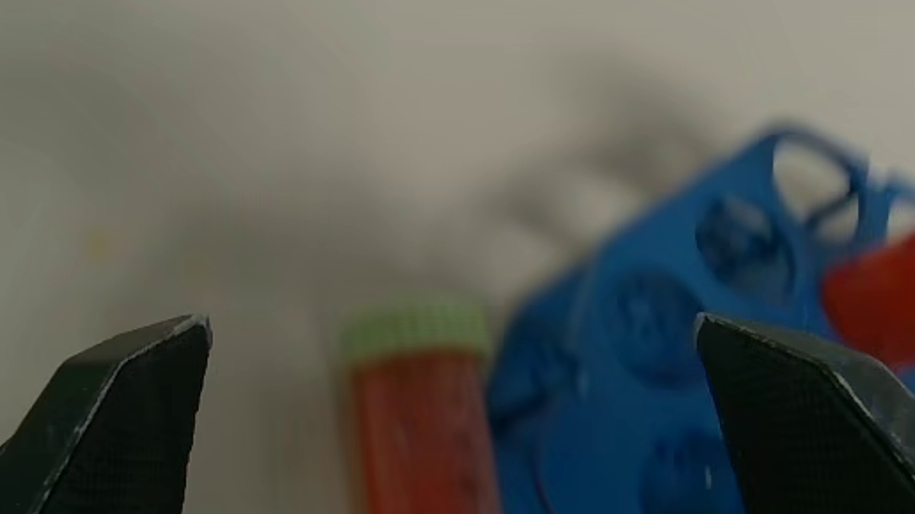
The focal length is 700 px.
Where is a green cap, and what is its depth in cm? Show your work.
Location: (444, 321)
Opposite edges: (342, 336), (485, 324)
Apparent size = sqrt((485 - 342)**2 + (336 - 324)**2) = 144 px
Physical size ~ 3.2 cm
Distance = focal length * physical size / apparent size = 700 * 3.2 / 144 = 15.6 cm
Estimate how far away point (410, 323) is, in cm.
14.9
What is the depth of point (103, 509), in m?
0.07
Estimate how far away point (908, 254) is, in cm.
15.8
